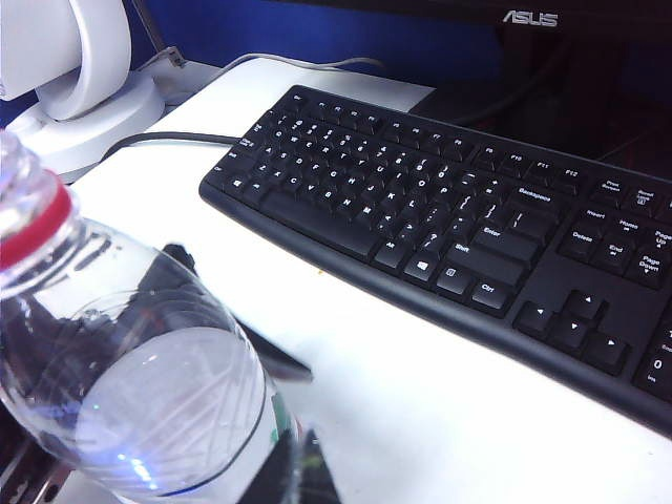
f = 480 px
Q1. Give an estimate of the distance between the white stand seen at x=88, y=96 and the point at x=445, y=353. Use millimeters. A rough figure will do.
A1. 520 mm

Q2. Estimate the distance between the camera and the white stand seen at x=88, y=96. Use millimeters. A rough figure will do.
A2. 570 mm

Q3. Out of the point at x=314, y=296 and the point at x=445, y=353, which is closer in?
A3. The point at x=445, y=353

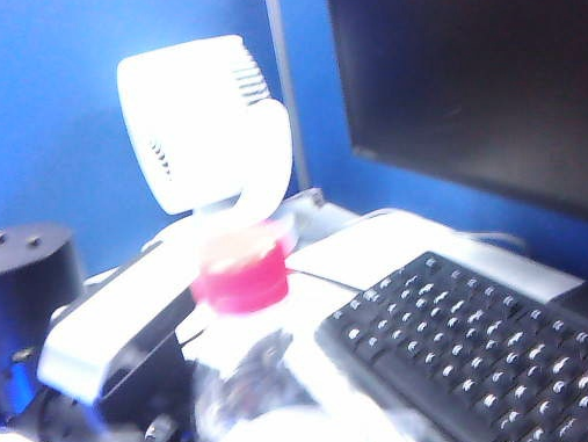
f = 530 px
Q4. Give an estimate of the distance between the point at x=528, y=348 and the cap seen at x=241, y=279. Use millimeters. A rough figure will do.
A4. 293 mm

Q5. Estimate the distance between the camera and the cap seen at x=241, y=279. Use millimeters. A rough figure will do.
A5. 165 mm

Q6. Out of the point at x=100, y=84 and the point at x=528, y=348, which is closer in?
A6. The point at x=528, y=348

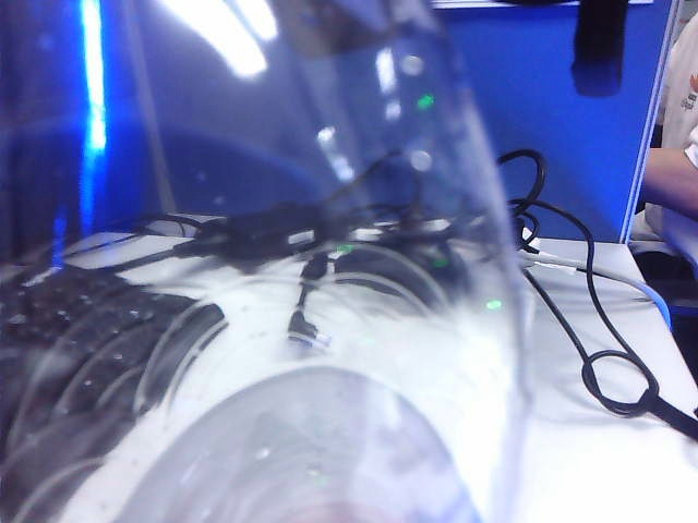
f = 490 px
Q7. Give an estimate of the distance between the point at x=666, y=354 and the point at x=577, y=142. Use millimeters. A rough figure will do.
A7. 212 mm

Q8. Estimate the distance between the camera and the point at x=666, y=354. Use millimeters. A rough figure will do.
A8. 348 mm

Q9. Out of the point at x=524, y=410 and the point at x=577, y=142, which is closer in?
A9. The point at x=524, y=410

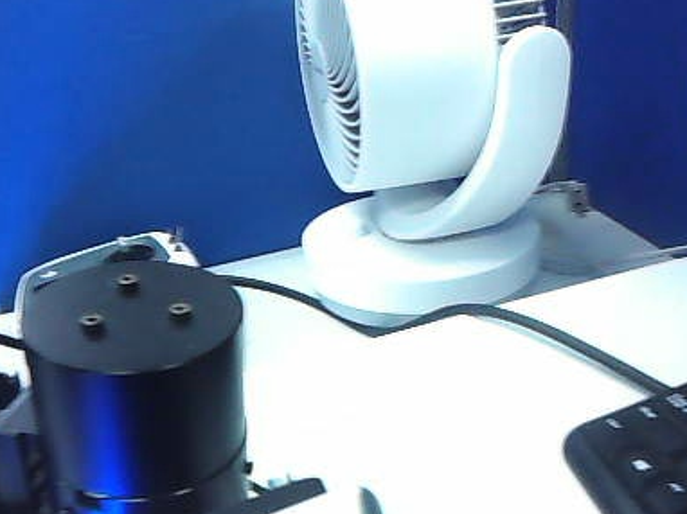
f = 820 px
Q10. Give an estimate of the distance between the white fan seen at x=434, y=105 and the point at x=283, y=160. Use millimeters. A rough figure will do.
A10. 254 mm

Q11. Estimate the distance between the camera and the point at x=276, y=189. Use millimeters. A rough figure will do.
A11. 818 mm

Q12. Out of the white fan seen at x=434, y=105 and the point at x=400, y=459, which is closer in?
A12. The point at x=400, y=459

